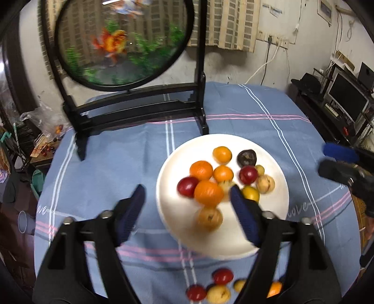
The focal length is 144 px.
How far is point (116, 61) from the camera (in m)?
0.232
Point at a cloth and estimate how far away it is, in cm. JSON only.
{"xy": [222, 262], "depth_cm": 17.8}
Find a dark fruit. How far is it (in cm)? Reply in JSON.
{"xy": [247, 158], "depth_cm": 28.2}
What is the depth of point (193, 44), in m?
0.670
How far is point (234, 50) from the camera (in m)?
0.779
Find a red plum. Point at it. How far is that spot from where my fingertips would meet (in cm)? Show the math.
Where the fingertips would meet: at (186, 185), depth: about 13.1 cm
Red plum: at (187, 186), depth: about 22.7 cm
Forward = object depth - fingertip depth = 22.7 - 13.1 = 9.6 cm
Right of the fingertips: about 0.2 cm
Down from the fingertips: about 2.8 cm
Straight-line distance = sqrt(forward^2 + right^2 + down^2) = sqrt(9.6^2 + 0.2^2 + 2.8^2) = 10.0 cm
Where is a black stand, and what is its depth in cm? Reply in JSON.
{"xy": [140, 110], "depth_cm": 34.4}
